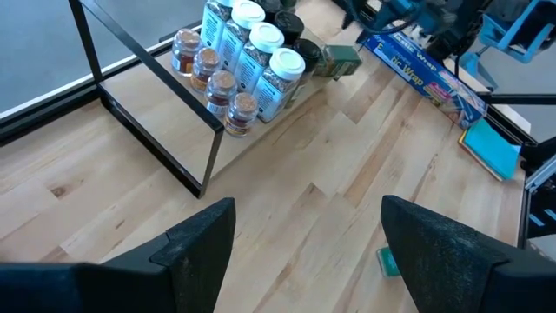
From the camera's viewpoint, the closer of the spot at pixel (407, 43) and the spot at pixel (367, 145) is the spot at pixel (367, 145).
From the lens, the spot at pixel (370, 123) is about 58.9 centimetres away.
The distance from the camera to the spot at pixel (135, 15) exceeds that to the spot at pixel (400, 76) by 91.7 centimetres.
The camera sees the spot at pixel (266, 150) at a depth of 46.9 centimetres.
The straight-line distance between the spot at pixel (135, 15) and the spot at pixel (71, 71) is 53.9 centimetres.
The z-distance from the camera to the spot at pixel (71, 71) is 133.5 centimetres.
